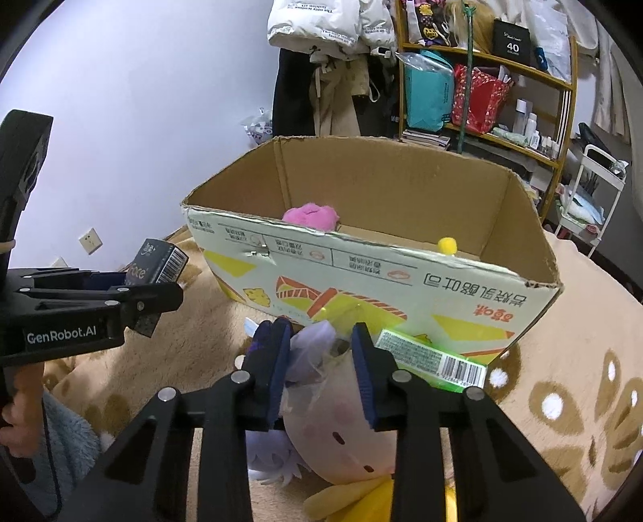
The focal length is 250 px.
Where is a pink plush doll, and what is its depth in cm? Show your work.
Position in the image: (313, 216)
Endpoints: (288, 209), (337, 221)
Span in the image = √((337 - 288)² + (221 - 209)²) = 50 px
True span ≈ 5.1 cm
Distance from the camera = focal length × true span / span in the image = 250 × 5.1 / 50 = 25.5 cm
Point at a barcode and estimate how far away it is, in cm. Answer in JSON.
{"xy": [177, 259], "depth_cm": 14.8}
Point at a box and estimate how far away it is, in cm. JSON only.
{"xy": [396, 196], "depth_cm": 23.8}
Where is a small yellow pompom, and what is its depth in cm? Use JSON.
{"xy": [447, 245], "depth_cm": 17.4}
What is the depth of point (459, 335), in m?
0.131
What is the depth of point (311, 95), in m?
0.815
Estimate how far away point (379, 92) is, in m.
0.881
